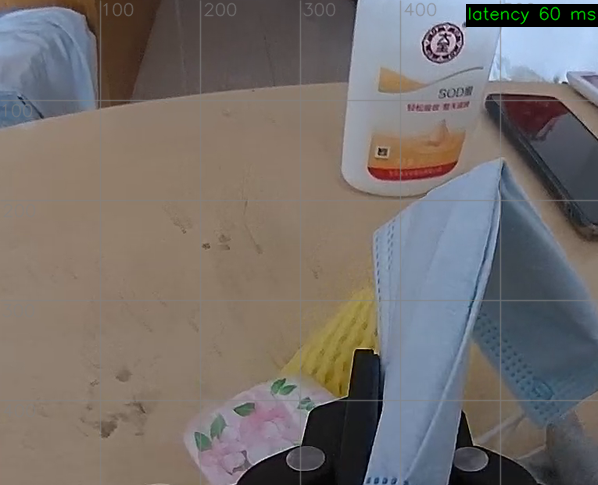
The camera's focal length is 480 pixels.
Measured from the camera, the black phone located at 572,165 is 12 in away.
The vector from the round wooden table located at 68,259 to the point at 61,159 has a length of 4 in.
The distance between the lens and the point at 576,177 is 11 in.
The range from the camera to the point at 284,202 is 11 in.
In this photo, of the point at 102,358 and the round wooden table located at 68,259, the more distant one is the round wooden table located at 68,259.
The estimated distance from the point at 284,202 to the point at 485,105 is 8 in.
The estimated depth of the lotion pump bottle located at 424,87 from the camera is 9 in.
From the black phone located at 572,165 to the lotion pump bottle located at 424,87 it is 6 in.
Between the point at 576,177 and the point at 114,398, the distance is 12 in.
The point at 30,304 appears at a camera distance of 9 in.
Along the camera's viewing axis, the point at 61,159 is 13 in out.
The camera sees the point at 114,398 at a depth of 8 in.
